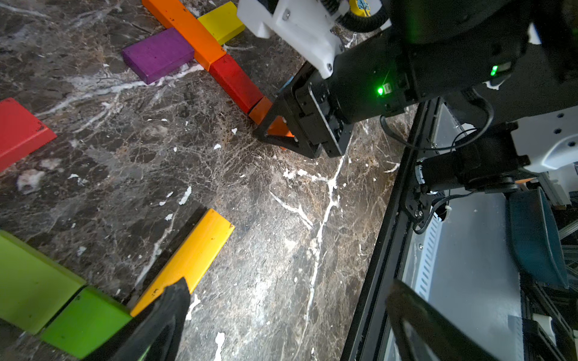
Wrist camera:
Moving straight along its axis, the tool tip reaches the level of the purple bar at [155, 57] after 16.0cm.
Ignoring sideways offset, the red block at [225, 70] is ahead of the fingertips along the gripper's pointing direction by 19.3cm.
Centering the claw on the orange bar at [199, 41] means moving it 9.2cm to the left and 11.0cm up.
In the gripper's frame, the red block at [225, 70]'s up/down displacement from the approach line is 8.3cm up.
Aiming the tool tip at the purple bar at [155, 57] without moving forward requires 12.4cm to the left and 9.5cm up.
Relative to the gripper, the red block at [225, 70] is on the left.
